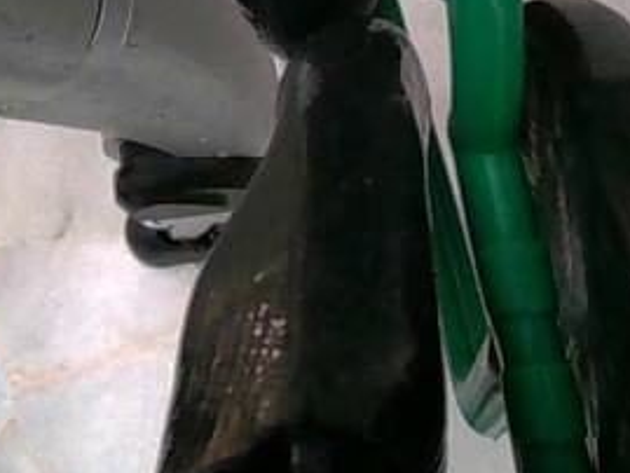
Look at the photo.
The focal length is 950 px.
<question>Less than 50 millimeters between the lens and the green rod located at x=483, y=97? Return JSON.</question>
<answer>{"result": false}</answer>
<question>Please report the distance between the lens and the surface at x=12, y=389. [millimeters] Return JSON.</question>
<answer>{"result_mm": 807}</answer>
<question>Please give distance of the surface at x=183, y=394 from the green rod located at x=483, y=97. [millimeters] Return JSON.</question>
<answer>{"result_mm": 32}</answer>
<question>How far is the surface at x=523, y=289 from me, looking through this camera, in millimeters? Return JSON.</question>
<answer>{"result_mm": 75}</answer>
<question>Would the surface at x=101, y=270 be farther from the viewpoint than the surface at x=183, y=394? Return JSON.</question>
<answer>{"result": true}</answer>
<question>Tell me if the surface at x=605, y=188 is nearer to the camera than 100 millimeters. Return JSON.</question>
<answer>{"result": true}</answer>
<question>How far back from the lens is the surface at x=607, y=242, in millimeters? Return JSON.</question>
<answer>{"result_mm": 62}</answer>
